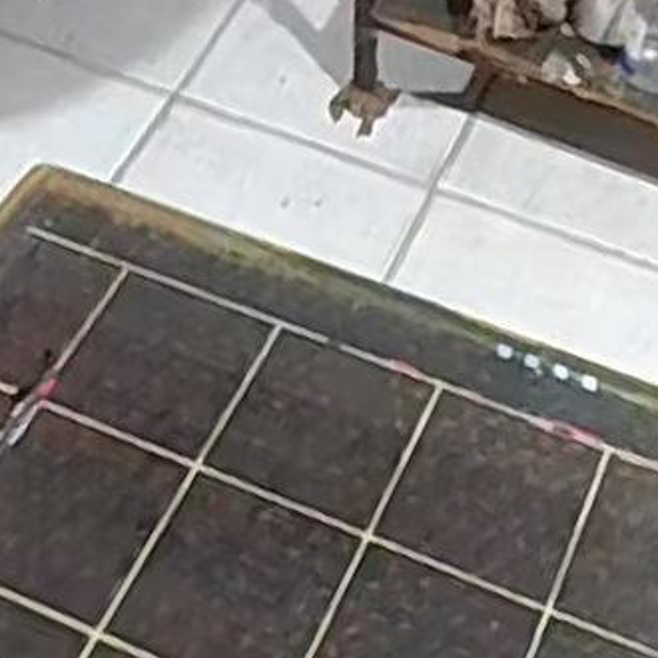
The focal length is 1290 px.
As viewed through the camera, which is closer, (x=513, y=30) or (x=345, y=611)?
(x=345, y=611)

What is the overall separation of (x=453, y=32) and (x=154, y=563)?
1171mm

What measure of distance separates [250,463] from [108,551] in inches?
3.36

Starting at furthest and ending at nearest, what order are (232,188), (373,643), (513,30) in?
(232,188), (513,30), (373,643)

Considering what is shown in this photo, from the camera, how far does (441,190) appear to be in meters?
1.786

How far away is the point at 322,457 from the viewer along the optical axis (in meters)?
0.703

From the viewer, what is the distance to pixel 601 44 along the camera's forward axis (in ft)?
5.373

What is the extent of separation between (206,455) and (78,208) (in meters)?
0.189

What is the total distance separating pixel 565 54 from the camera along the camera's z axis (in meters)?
1.636

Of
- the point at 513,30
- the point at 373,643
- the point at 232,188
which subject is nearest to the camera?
the point at 373,643

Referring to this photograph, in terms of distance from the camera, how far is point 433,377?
730 millimetres

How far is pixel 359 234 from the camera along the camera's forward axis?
1746mm

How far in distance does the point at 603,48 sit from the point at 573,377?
1021 millimetres

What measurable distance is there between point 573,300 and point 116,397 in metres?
1.056

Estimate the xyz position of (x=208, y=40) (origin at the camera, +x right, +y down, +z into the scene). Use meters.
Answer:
(-0.178, -0.428, 1.915)

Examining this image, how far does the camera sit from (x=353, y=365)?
28.92 inches

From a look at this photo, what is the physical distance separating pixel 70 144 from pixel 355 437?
3.958ft

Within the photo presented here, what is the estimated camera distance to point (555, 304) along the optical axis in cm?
168.5

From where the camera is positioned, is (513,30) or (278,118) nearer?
(513,30)

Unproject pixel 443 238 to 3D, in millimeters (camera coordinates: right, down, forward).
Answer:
(156, -123, 1740)

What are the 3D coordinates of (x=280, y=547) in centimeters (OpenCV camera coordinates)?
(-2.5, 11.2, 67.3)

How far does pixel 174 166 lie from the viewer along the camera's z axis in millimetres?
1787

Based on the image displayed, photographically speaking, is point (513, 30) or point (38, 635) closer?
point (38, 635)
